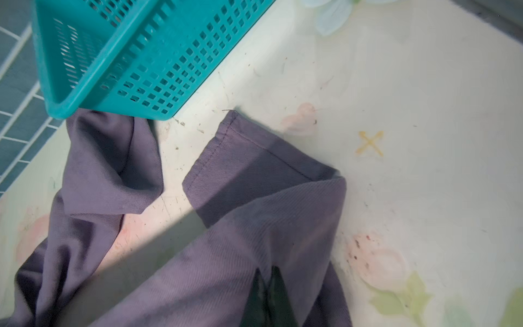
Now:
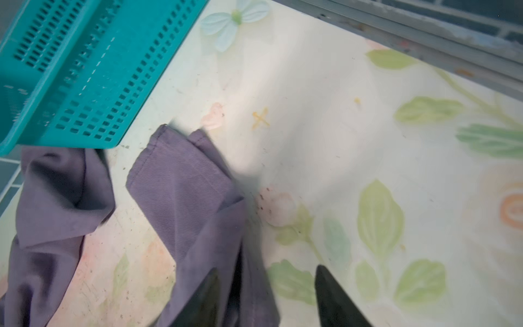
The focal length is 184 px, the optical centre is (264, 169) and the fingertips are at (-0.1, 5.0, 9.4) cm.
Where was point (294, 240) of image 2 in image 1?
[397, 313]
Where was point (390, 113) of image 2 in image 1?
out of view
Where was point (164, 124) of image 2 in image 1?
[234, 110]
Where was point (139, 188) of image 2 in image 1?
[205, 182]
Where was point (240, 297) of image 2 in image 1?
out of view
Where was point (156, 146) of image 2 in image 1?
[227, 135]
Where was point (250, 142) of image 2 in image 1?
[351, 170]
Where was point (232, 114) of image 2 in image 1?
[329, 124]
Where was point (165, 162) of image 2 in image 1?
[236, 152]
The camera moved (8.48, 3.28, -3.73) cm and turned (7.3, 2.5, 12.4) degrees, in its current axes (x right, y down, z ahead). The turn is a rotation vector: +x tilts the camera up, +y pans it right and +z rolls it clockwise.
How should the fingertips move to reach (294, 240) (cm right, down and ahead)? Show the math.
In image 1: (397, 313)
Lens distortion: small
With the camera's turn undone = (397, 313) rotated by (-7.3, -2.5, -12.4) degrees = (430, 314)
Disparity in x = 430 - 294 = 136 px
Pixels from centre = 430 - 264 = 166 px
Depth = (focal length · move right - pixels from centre · move ahead) / disparity = (184 · 8.48 - 166 · (-3.73)) / 136 = (1560.32 - (-619.18)) / 136 = 2179.5 / 136 = 16.0 cm
Right of the camera ≈ 2.5 cm
Down from the camera ≈ 5.8 cm
From the fingertips = (right, down, depth) - fingertips = (2.5, 5.8, 16.0) - (-0.1, 5.0, 9.4) = (2.6, 0.8, 6.6) cm
Would the fingertips close on that exact spot? no
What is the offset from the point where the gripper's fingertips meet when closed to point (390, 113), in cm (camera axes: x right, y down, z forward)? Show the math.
In image 1: out of view, so can't triangulate
Depth by eye ≈ 15.6 cm
Right of the camera ≈ 10.7 cm
Down from the camera ≈ -4.5 cm
From the fingertips = (right, down, depth) - fingertips = (10.7, -4.5, 15.6) - (-0.1, 5.0, 9.4) = (10.8, -9.5, 6.2) cm
Would the fingertips close on that exact spot? no
